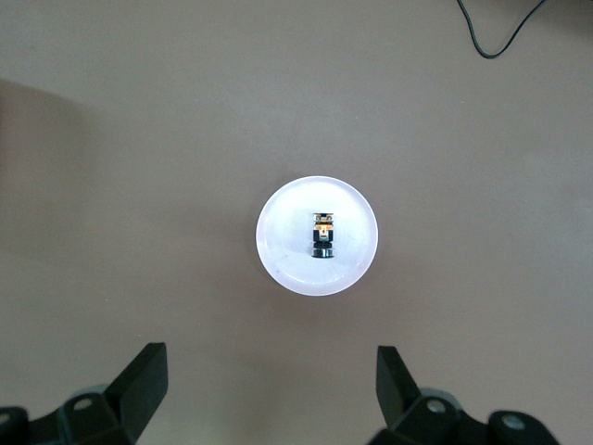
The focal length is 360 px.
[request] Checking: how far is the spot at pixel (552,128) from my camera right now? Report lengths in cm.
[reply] Roughly 53.9 centimeters.
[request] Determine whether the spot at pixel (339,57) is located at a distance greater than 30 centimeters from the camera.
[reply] Yep
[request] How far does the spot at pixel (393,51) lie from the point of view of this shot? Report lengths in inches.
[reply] Around 20.7 inches.
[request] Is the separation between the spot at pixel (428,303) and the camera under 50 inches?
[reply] Yep
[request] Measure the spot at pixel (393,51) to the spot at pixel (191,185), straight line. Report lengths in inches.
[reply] I get 14.3 inches.
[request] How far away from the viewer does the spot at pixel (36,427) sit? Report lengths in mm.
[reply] The camera is 103 millimeters from the spot at pixel (36,427).
